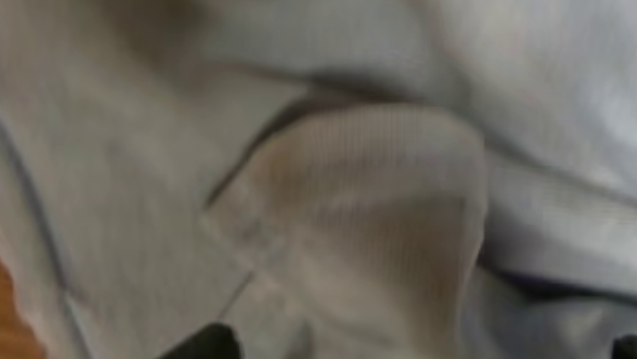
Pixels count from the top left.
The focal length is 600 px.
The surface at [21, 159] has a depth from the camera of 0.13 meters.
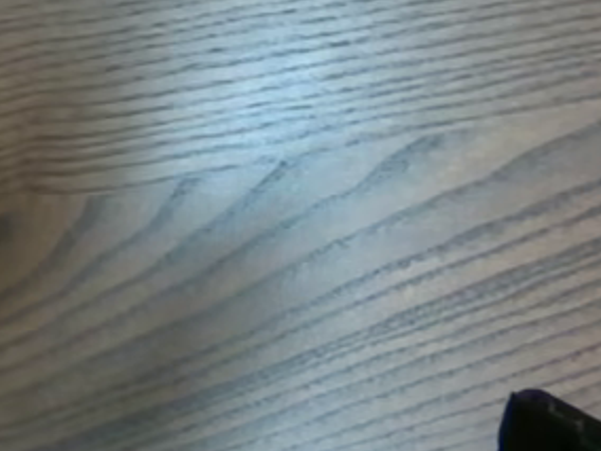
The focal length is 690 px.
The surface at [519, 352] has a depth from the camera of 0.26 meters.
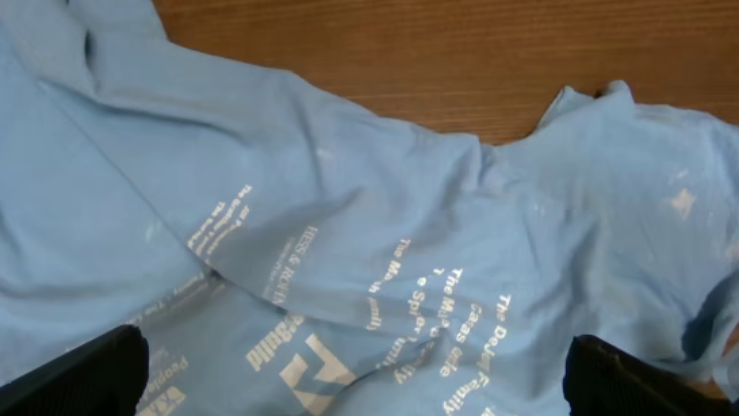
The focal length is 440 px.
The surface at [667, 72] has a depth from the camera of 0.39 meters.
